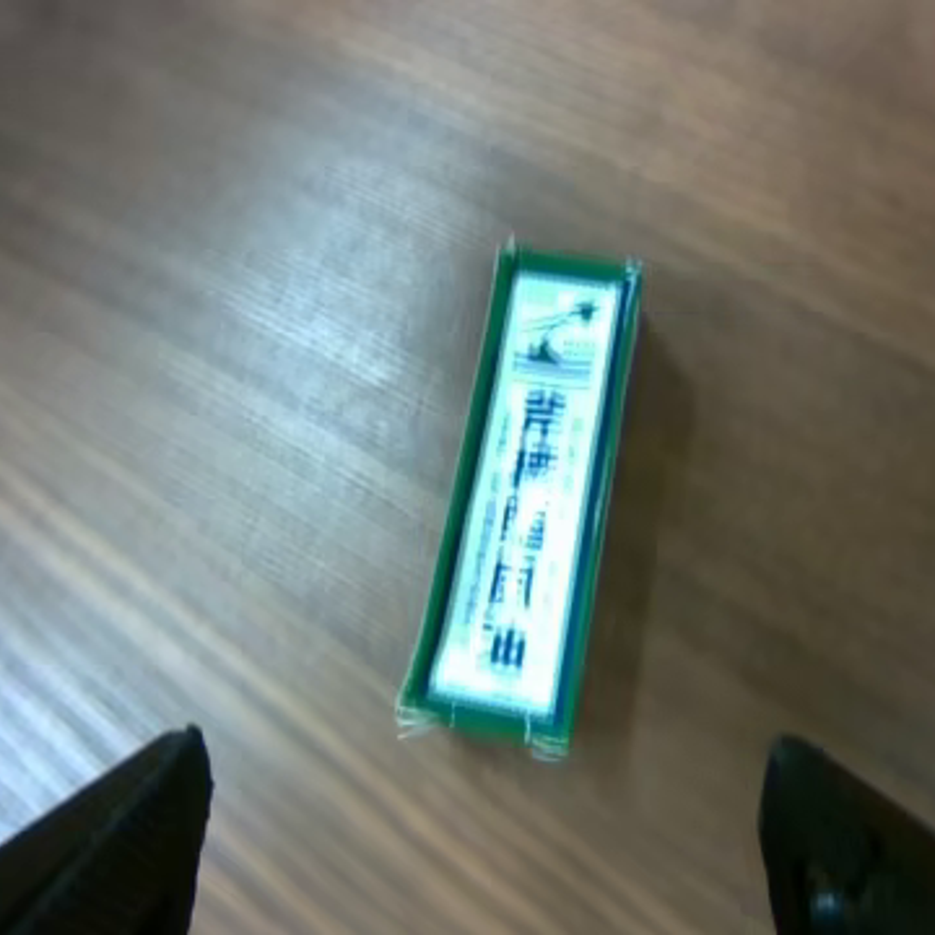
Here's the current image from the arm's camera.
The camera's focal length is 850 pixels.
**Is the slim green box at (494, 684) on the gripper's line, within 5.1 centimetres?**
yes

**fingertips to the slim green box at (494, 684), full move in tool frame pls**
0.2 centimetres to the right, then 2.8 centimetres down, then 5.1 centimetres forward

